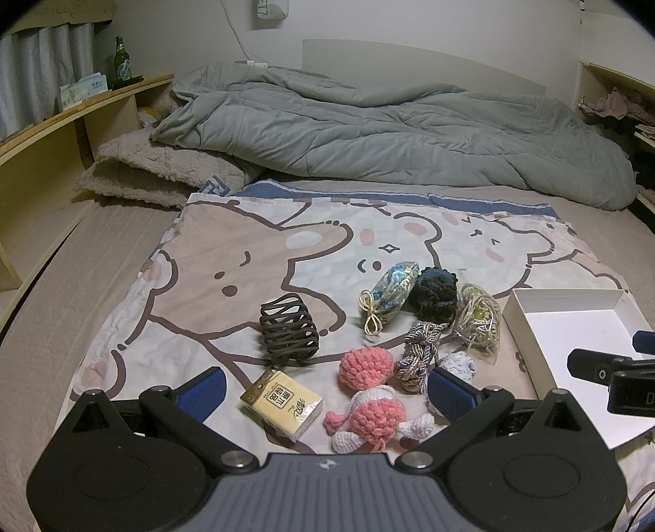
What distance is the bear-print cloth @ (254, 246) from the camera at? That's 54.1 cm.
which one is more distant the patterned pouch @ (391, 297) or the spot at pixel (159, 396) The farther one is the patterned pouch @ (391, 297).
Depth of the dark crochet ball @ (436, 293) from the viewer? About 38.6 cm.
Is the grey duvet @ (389, 127) farther from the camera than the yellow tissue pack @ (283, 403), or is it the other way around? The grey duvet lies farther out.
Checking: how far is the spot at pixel (386, 199) from my camera right now? Its depth is about 65.8 cm.
Camera distance of the spot at pixel (160, 424)? Estimated at 7.4 cm.
What's the distance from my viewpoint to the spot at pixel (507, 234)? Estimated at 58.9 cm.
